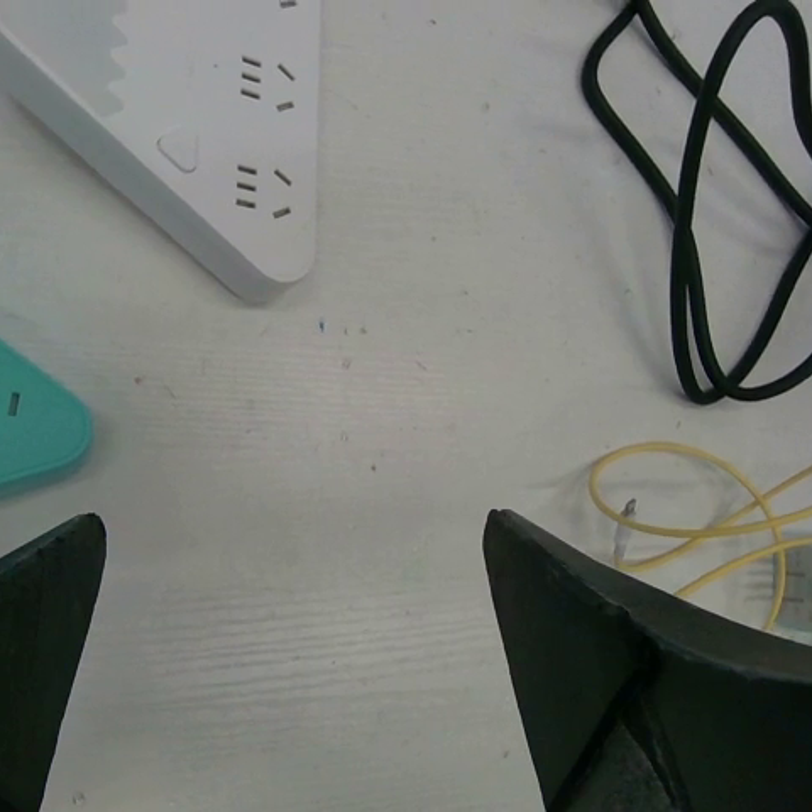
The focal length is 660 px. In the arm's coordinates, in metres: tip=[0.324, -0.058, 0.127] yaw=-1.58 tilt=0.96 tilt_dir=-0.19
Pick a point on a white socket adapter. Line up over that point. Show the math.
White socket adapter: at (183, 97)
Spot straight below the gripper: (231, 500)
Error right in the image ~ -0.025 m
Error up in the image ~ 0.141 m
Image right, in the arm's axes = (cos(yaw), sin(yaw)) = (cos(-1.58), sin(-1.58)) = (-0.009, -1.000)
Image up, in the arm's axes = (-sin(yaw), cos(yaw)) = (1.000, -0.009)
Move = error right * image right + error up * image up = -0.025 * (-0.009, -1.000) + 0.141 * (1.000, -0.009) = (0.141, 0.024) m
Target = tip + move = (0.324, -0.058) + (0.141, 0.024) = (0.465, -0.034) m
Distance to move = sqrt(0.141**2 + 0.024**2) = 0.143 m
Already lined up (within 0.02 m)? 0.143 >= 0.02, so no
